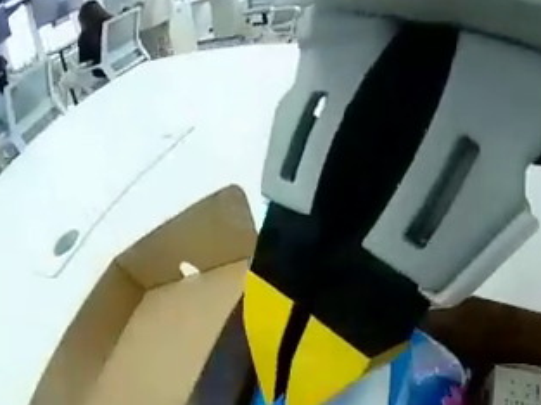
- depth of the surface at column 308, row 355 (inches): 4
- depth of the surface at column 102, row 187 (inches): 19
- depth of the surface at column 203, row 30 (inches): 166
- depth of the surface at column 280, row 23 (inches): 110
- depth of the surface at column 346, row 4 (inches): 3
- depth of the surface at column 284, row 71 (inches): 27
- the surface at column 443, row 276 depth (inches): 3
